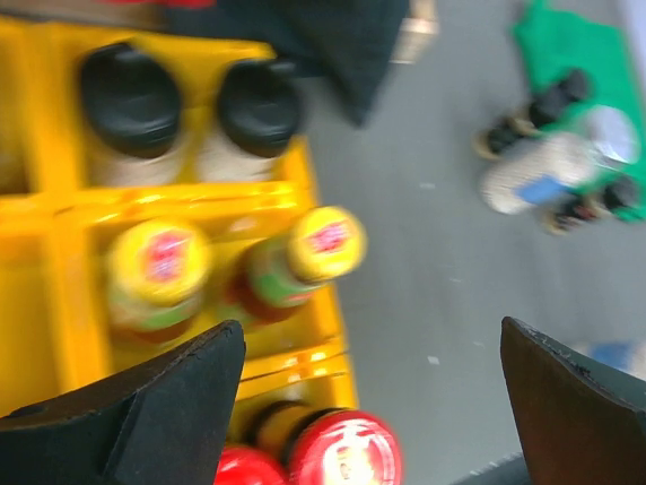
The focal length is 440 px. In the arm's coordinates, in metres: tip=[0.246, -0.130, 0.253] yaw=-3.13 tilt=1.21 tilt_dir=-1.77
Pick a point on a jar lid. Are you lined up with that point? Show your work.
Jar lid: at (345, 462)
Where the gripper would land if lowered straight down: (257, 363)
Error right in the image ≈ 0.037 m
Error up in the image ≈ -0.054 m
Image right, in the arm's axes = (cos(yaw), sin(yaw)) = (cos(-3.13), sin(-3.13)) = (-1.000, -0.012)
Image up, in the arm's axes = (-sin(yaw), cos(yaw)) = (0.012, -1.000)
Move = error right × image right + error up × image up = 0.037 × (-1.000, -0.012) + (-0.054) × (0.012, -1.000) = (-0.038, 0.054) m
New position = tip + move = (0.246, -0.130) + (-0.038, 0.054) = (0.208, -0.076) m
Distance to move = √((-0.038)² + 0.054²) = 0.066 m
Lined up (within 0.02 m)? 0.066 ≥ 0.02, so no
